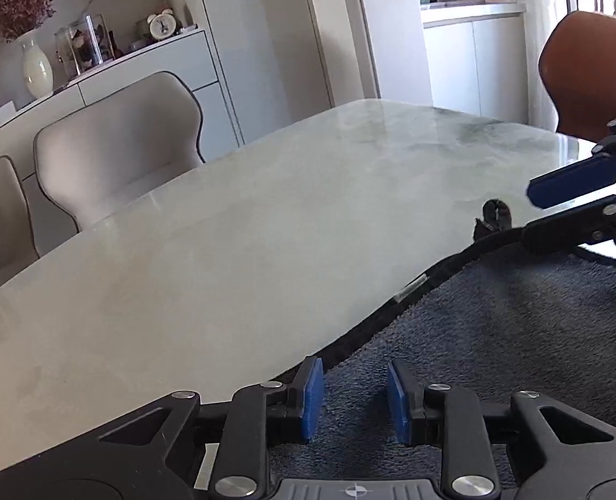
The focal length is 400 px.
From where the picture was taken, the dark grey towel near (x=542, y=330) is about 6.0 inches away.
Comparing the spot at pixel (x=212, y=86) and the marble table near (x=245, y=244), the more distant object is the spot at pixel (x=212, y=86).
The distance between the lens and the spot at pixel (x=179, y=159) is 41.1 inches.
